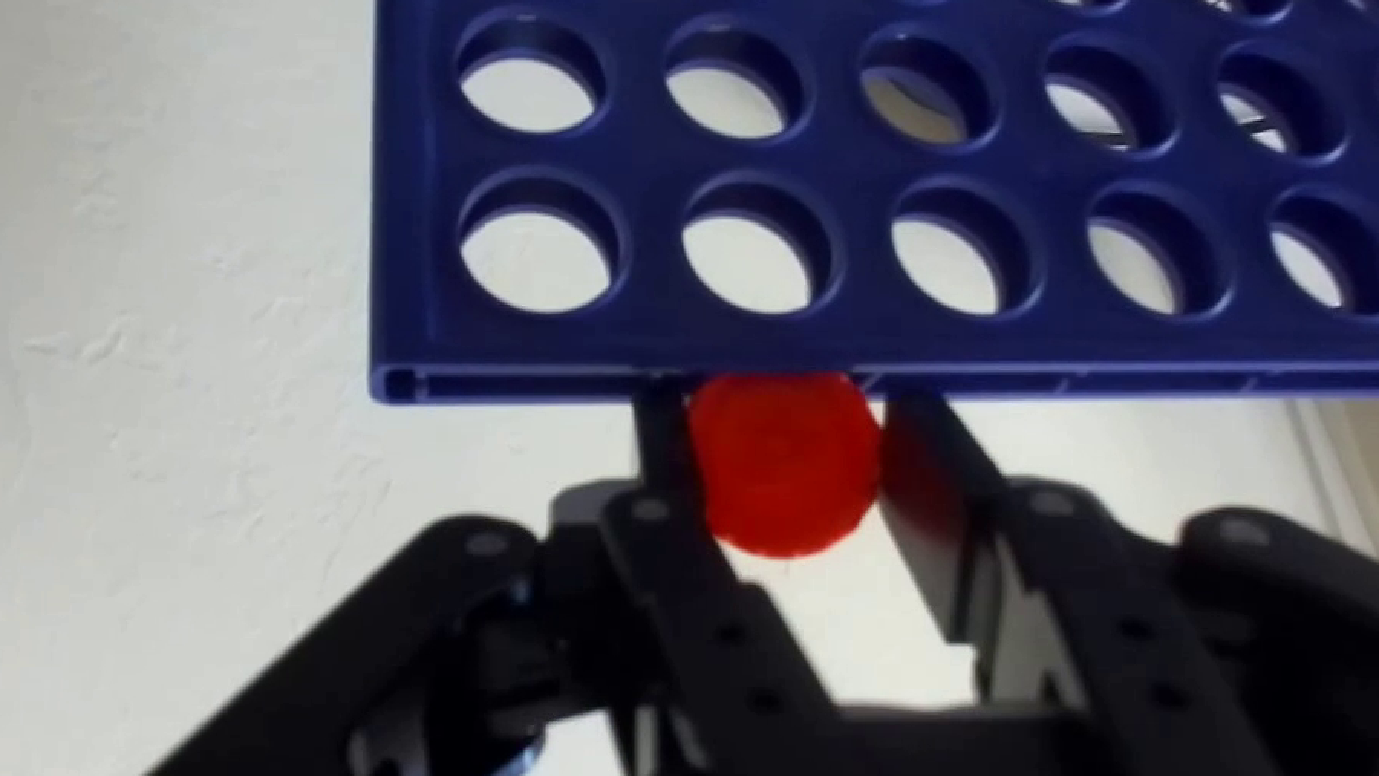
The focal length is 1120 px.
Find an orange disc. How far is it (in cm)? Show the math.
Position in the image: (784, 429)
Edges: (783, 377), (786, 556)
Size in pixels = √((786 − 783)² + (556 − 377)²) = 179 px
Physical size ≈ 2.6 cm
Distance from the camera = focal length × physical size / size in pixels = 1120 × 2.6 / 179 = 16.3 cm
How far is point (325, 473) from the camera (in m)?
0.276
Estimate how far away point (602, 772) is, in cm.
30.2
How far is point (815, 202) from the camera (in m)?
0.183
